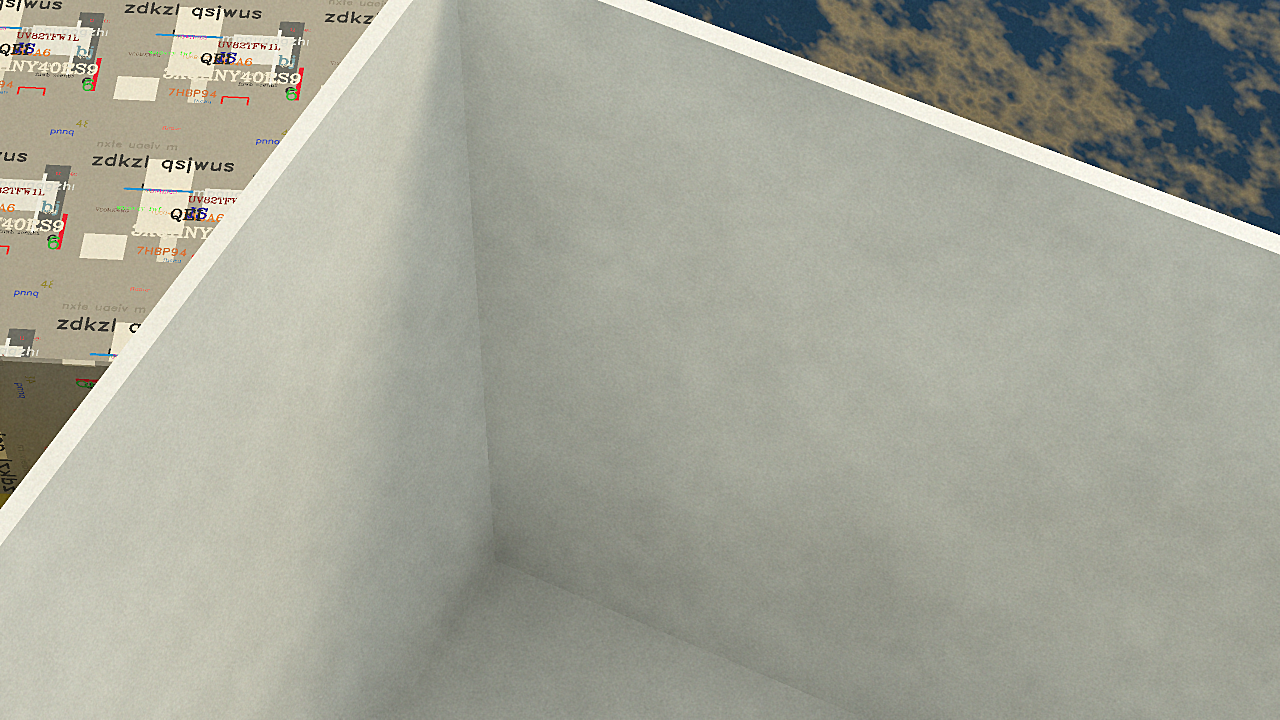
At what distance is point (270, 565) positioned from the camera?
0.743 m

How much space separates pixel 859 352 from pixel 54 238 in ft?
0.763

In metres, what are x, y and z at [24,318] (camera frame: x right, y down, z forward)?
(-0.149, -0.010, 0.860)

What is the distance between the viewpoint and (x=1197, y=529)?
73.4 cm

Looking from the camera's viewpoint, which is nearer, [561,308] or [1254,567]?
[1254,567]

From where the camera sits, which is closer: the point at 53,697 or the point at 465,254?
the point at 53,697

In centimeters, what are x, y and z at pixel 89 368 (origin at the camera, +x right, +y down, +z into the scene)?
(-13.2, 0.2, 85.3)

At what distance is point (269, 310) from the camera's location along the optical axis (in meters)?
0.692

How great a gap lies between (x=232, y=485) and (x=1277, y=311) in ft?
0.683

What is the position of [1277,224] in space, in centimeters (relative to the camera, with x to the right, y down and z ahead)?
(23.7, -5.0, 131.6)

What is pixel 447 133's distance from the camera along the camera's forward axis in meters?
0.744

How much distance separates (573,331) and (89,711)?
0.158 meters

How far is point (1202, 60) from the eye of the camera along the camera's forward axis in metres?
1.277

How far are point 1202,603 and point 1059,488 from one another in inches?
1.58

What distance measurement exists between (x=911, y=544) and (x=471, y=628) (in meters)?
0.132

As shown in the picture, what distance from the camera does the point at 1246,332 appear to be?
681 mm

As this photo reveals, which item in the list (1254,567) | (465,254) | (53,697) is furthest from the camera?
(465,254)

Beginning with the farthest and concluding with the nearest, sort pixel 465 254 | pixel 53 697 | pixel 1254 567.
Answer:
pixel 465 254
pixel 1254 567
pixel 53 697

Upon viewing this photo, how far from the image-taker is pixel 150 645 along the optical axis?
70.0cm

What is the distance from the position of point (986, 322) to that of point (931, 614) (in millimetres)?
110

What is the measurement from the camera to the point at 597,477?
830 millimetres

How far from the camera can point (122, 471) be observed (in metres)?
0.657

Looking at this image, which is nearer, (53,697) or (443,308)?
(53,697)
